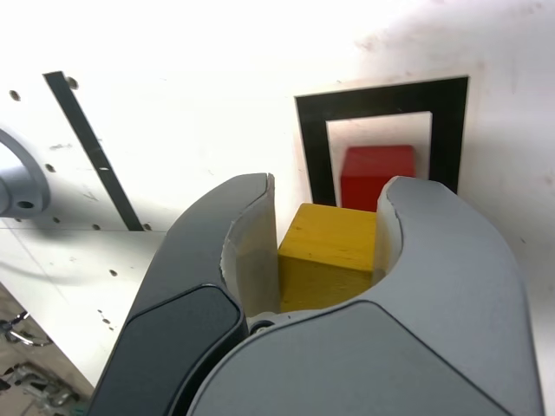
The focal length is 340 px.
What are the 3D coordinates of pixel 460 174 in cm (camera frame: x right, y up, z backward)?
(11.6, 2.1, -21.1)

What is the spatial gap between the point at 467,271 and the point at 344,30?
0.16 m

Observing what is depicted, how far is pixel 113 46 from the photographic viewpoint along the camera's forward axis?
0.738 ft

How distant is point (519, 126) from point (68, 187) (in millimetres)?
360

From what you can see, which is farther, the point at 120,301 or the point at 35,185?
the point at 120,301

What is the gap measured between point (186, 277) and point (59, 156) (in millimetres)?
287

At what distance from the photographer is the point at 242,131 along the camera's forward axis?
0.24 m

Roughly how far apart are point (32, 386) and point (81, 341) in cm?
296.7

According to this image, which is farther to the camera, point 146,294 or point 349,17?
point 349,17

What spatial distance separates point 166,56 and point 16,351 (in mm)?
3323

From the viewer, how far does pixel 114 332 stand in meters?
0.47

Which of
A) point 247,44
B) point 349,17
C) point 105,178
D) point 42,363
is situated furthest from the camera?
point 42,363

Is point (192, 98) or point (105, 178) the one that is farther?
point (105, 178)

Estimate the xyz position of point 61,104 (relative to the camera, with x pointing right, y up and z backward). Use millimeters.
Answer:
(-169, 82, -265)

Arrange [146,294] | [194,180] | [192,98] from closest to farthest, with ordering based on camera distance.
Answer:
1. [146,294]
2. [192,98]
3. [194,180]

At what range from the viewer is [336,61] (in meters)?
0.19

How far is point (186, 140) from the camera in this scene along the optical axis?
0.25 m

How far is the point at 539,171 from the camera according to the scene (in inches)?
7.75

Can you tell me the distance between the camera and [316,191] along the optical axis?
24.8 cm

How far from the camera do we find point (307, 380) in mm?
52

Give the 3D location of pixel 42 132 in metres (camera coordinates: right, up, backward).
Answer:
(-0.199, 0.066, -0.288)

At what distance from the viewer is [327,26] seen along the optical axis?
18.5 cm

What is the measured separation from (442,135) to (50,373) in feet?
11.33
